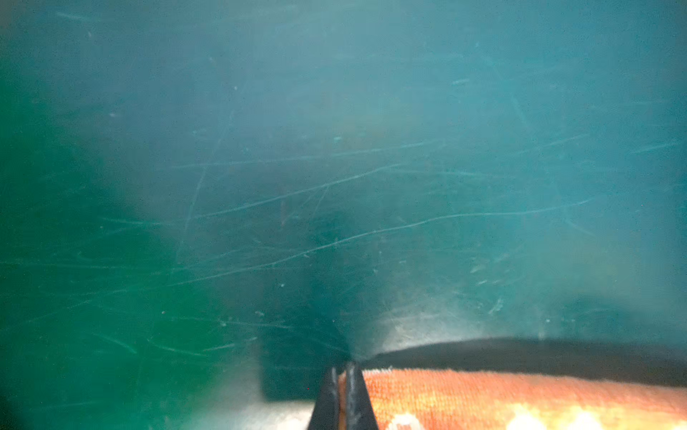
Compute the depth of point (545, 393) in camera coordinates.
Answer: About 3.8 inches
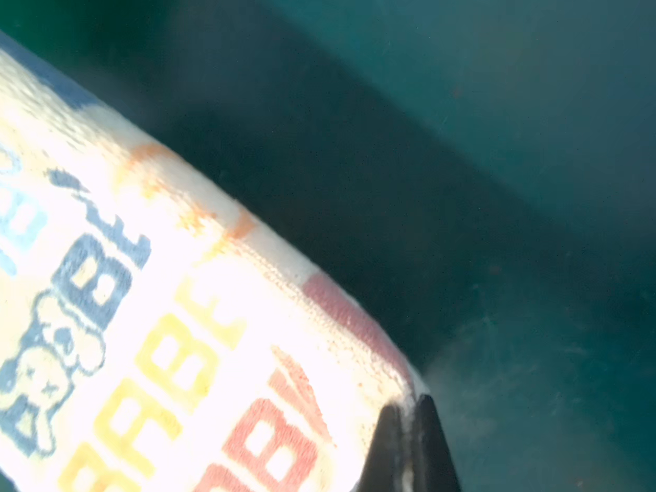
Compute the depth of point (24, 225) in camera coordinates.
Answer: About 6.9 inches
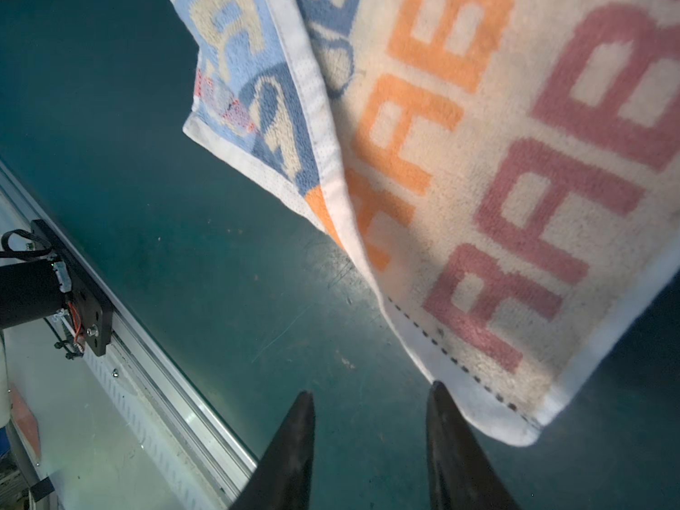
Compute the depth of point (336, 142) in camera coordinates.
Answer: About 5.3 inches
